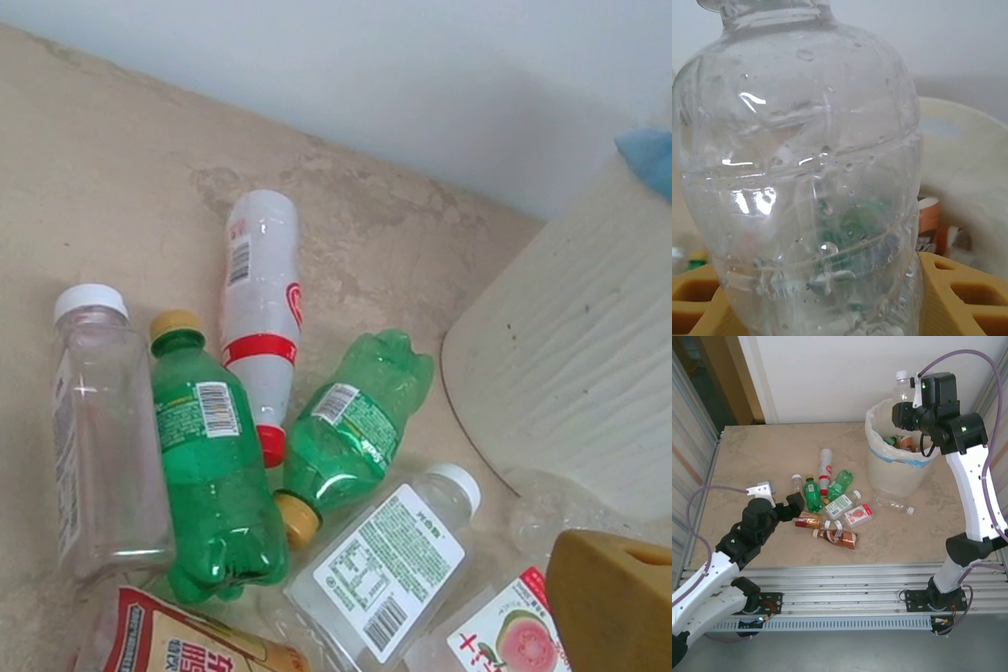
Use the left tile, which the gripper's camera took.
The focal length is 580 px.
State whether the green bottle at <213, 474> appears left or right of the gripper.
left
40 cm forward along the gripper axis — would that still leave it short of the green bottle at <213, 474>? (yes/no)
no
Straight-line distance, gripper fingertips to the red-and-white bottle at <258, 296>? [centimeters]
29.1 cm
